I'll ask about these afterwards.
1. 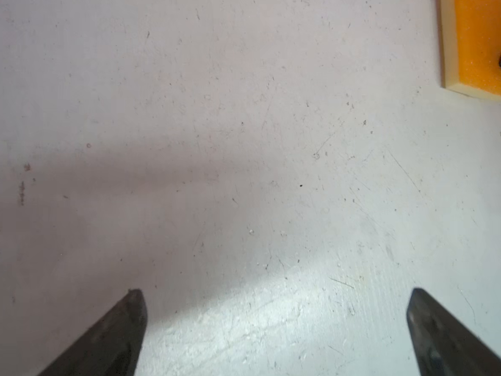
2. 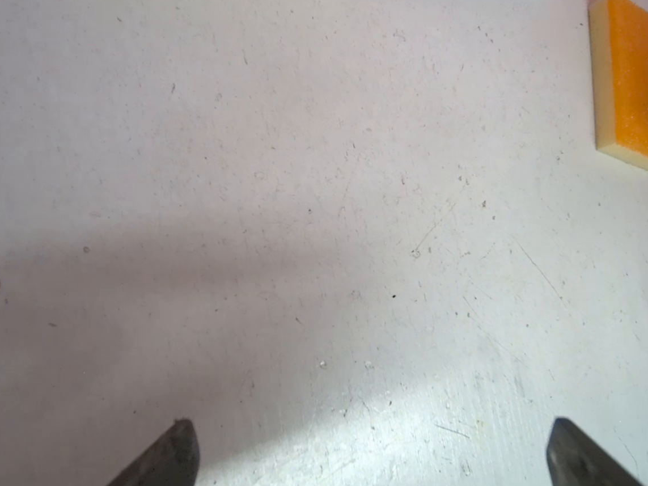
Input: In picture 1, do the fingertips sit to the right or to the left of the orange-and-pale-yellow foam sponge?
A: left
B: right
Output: A: left
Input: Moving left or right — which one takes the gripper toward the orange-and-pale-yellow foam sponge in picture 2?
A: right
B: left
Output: A: right
